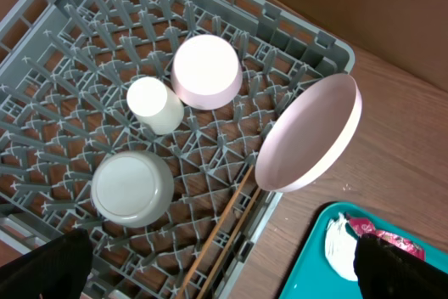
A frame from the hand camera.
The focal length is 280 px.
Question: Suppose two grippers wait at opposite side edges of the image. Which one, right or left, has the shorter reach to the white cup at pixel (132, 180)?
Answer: left

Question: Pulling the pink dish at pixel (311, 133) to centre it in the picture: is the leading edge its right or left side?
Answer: left

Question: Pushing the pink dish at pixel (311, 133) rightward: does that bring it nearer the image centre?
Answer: no

